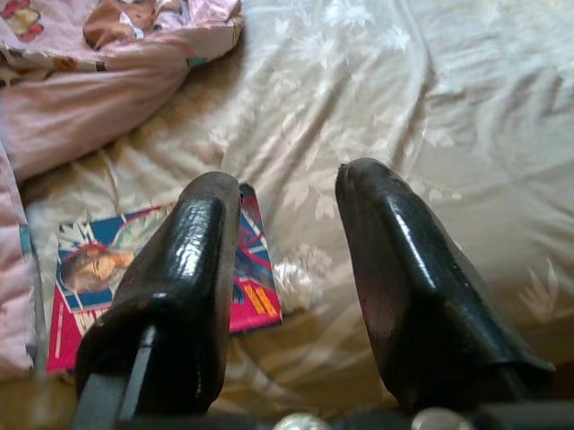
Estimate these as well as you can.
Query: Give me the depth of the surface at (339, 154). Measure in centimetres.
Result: 44.4cm
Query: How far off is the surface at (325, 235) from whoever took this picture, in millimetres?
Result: 387mm
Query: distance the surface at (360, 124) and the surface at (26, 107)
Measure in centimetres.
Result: 40.7cm
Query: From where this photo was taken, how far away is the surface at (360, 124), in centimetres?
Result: 46.9cm
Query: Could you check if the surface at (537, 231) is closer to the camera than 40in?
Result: yes
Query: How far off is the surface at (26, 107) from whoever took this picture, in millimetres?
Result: 428mm
